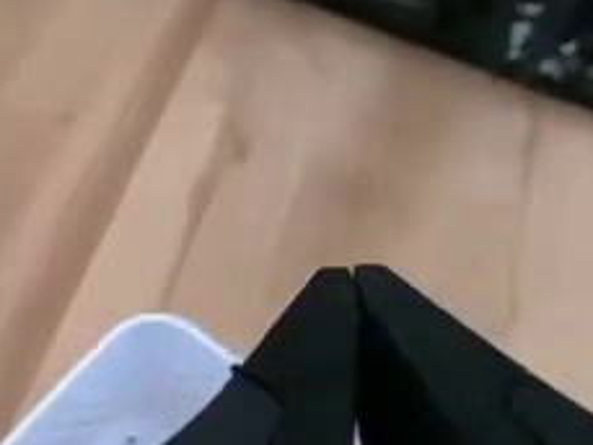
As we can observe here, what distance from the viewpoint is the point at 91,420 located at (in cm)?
36.2

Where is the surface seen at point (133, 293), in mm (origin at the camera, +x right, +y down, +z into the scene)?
(-86, 37, 441)

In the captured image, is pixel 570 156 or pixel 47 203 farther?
pixel 570 156

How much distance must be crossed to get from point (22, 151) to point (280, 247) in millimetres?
156

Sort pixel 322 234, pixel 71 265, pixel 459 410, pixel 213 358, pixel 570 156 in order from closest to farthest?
pixel 459 410, pixel 213 358, pixel 71 265, pixel 322 234, pixel 570 156

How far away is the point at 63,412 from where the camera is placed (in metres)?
0.330

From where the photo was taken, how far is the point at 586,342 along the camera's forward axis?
19.80 inches

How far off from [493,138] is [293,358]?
1.705 ft

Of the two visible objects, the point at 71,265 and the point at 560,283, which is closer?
the point at 71,265

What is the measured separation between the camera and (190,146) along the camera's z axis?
503 mm

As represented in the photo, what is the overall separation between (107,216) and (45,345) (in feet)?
0.268

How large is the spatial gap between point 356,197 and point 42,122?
19.2 centimetres

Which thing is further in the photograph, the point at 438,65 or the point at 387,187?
the point at 438,65

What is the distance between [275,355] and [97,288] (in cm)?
37.4

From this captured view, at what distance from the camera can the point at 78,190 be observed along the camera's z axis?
18.31 inches

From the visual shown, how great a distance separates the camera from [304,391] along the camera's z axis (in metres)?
0.070

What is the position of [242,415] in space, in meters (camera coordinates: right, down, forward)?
(-0.004, 0.015, 0.066)

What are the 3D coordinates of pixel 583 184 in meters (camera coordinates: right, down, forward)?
(0.194, -0.026, 0.574)

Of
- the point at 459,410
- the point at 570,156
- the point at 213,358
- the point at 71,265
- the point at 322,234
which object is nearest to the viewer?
the point at 459,410

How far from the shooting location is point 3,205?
44.7 centimetres

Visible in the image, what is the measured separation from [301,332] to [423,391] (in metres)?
0.015

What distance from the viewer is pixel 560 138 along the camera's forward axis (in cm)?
59.3

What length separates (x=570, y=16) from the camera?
0.343 metres
